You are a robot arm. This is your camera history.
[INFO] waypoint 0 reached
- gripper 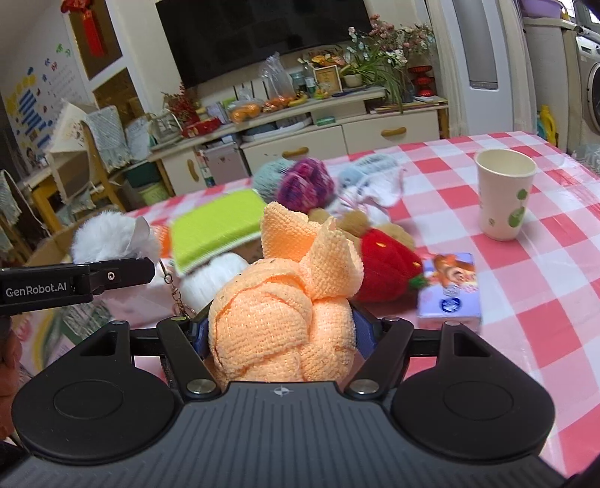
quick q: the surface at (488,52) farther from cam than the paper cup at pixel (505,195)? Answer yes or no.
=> yes
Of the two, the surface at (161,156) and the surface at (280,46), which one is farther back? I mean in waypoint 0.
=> The surface at (161,156) is the farther one.
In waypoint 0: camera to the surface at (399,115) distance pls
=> 1.23m or so.
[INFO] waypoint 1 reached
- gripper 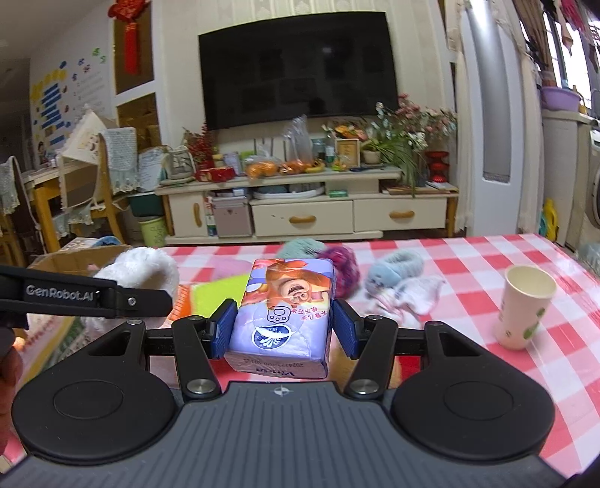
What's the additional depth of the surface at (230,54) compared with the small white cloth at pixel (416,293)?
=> The surface at (230,54) is 1.14m farther back.
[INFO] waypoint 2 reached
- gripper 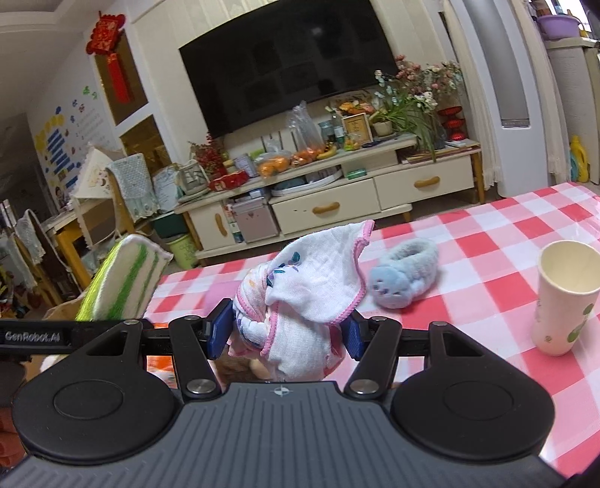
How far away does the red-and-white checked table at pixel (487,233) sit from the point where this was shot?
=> Around 0.33m.
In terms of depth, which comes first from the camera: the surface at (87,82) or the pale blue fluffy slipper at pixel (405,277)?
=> Should be the pale blue fluffy slipper at pixel (405,277).
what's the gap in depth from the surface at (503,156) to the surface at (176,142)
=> About 0.72m.
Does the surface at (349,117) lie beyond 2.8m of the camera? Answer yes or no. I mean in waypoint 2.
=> no
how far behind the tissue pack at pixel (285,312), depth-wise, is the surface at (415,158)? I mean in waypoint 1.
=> Something like 1.24m.
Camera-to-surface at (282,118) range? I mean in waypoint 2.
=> Maybe 1.53m.
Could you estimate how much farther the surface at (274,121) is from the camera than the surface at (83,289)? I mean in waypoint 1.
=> Around 1.46m, I think.
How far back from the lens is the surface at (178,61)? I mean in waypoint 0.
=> It's about 1.41m away.
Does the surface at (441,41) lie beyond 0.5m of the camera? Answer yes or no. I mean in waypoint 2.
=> yes
